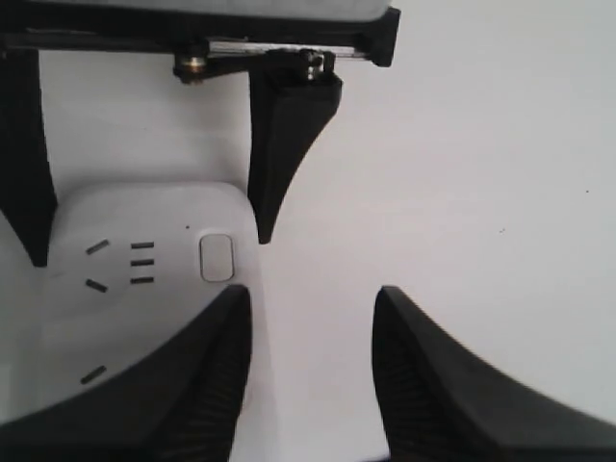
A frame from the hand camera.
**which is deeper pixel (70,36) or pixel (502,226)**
pixel (502,226)

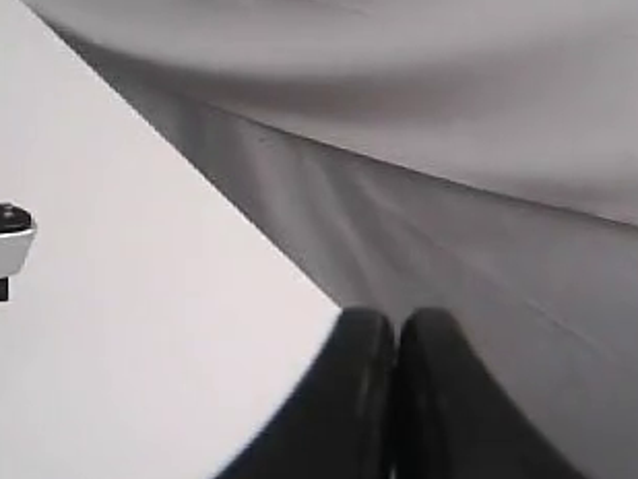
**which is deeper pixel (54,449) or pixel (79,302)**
pixel (79,302)

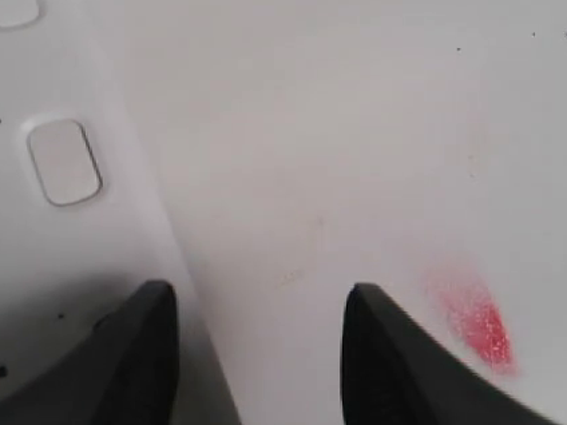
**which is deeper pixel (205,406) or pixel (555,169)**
pixel (555,169)

